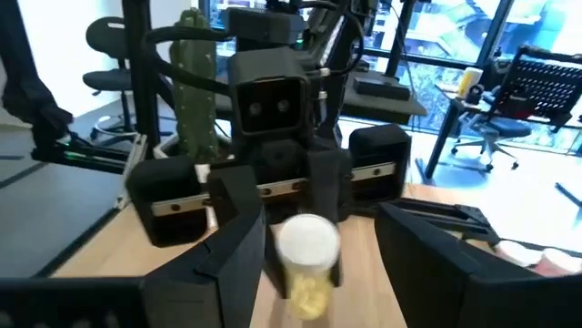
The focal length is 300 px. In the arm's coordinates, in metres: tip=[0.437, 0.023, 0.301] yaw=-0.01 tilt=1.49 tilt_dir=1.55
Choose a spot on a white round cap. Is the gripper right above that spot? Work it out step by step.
White round cap: pixel (307, 238)
Going straight down, the gripper lands at: (314, 263)
Gap right in the picture ≈ -0.003 m
Gap up in the picture ≈ 0.011 m
Picture right, in the arm's axes = (cos(yaw), sin(yaw)) = (cos(-0.01), sin(-0.01)) = (1.000, -0.010)
Picture up, in the arm's axes = (-sin(yaw), cos(yaw)) = (0.010, 1.000)
Move = gap right * picture right + gap up * picture up = -0.003 * (1.000, -0.010) + 0.011 * (0.010, 1.000) = (-0.003, 0.011) m
Target = tip + move = (0.437, 0.023) + (-0.003, 0.011) = (0.434, 0.034) m
Length of the move = sqrt((-0.003)^2 + 0.011^2) = 0.011 m
Lined up (within 0.02 m)? 0.011 < 0.02, so yes
